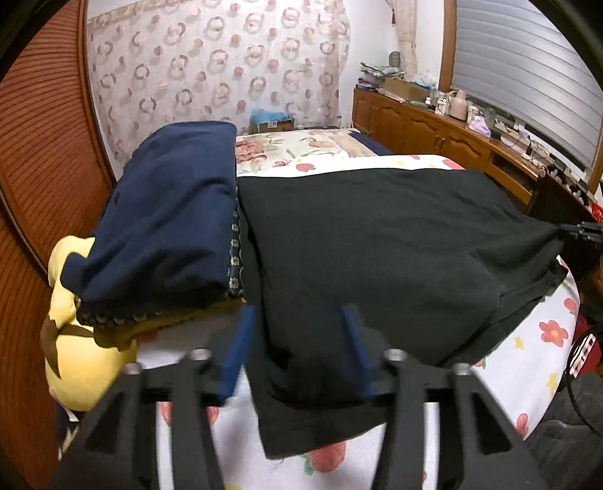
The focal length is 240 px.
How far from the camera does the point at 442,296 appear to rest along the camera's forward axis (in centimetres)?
20.4

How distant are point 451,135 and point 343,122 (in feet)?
4.01

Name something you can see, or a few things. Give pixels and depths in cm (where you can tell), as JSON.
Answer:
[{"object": "slatted wooden door", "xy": [38, 148]}, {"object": "white sheet", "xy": [534, 362]}, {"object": "curtain", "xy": [211, 71], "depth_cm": 141.8}, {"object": "black garment", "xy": [381, 240], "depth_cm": 26.1}, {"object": "wooden cabinet", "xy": [419, 128], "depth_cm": 142.7}]

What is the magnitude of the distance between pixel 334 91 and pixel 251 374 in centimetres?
232.5

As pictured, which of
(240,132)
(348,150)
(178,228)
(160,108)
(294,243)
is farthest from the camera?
(240,132)

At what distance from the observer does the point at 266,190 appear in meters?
0.30

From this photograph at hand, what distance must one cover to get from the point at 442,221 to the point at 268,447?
0.33 m

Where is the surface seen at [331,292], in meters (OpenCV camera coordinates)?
(0.025, 0.041, 0.201)

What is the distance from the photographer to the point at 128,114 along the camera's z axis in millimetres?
1340

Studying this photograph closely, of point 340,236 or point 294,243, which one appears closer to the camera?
point 294,243

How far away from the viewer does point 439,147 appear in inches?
51.95

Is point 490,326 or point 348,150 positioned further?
point 348,150

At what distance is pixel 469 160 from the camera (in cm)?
113.0

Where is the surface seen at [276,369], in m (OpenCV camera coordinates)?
(-0.017, 0.085, 0.148)

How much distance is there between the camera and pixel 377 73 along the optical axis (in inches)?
62.73

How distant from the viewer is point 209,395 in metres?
0.06

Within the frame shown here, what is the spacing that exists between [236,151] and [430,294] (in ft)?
3.85

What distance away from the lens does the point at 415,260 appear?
0.24 m
